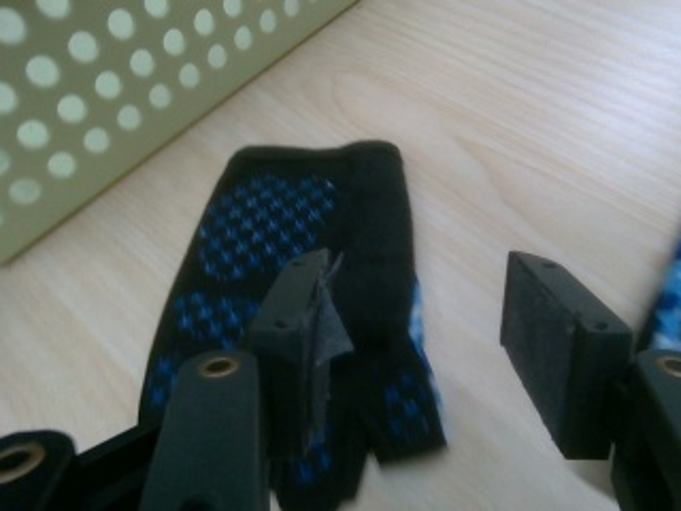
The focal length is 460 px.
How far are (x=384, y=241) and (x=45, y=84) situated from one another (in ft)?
0.40

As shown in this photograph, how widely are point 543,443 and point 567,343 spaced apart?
0.08 m

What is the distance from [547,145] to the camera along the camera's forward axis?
187 millimetres

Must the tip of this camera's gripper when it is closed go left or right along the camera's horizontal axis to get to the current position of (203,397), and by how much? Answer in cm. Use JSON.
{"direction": "left", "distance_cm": 3.6}

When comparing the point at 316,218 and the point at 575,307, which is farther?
the point at 316,218

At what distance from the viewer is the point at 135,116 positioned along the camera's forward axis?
18.7 cm

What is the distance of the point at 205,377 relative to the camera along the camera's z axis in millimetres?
66

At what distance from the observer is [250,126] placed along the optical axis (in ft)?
0.69

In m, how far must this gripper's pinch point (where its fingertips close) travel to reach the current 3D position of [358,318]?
0.04

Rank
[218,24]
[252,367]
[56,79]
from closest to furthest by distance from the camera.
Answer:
[252,367] < [56,79] < [218,24]

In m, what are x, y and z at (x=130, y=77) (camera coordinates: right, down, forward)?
(-0.077, -0.066, 0.177)

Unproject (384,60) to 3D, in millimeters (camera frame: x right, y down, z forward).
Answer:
(22, -95, 225)

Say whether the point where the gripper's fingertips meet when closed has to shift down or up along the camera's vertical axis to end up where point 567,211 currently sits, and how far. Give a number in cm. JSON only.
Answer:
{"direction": "up", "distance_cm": 2.3}

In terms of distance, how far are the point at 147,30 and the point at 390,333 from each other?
138 millimetres

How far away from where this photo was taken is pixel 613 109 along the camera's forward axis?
0.636 ft

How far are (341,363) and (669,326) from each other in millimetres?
101

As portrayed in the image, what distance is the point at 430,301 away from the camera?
0.519 feet

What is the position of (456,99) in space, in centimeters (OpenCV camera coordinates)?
(5.3, -7.1, 20.7)

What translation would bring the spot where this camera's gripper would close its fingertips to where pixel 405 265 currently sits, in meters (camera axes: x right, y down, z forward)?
(0.005, -0.003, 0.050)

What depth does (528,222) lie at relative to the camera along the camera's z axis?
0.17 meters

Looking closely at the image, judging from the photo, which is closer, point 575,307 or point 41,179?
point 575,307

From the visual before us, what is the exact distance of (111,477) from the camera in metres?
0.06

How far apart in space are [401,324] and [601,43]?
0.18 m

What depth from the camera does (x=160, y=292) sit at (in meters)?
0.17

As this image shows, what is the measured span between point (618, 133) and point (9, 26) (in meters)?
0.22

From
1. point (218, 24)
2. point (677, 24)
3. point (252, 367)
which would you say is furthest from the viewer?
point (677, 24)

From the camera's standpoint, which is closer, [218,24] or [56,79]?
[56,79]
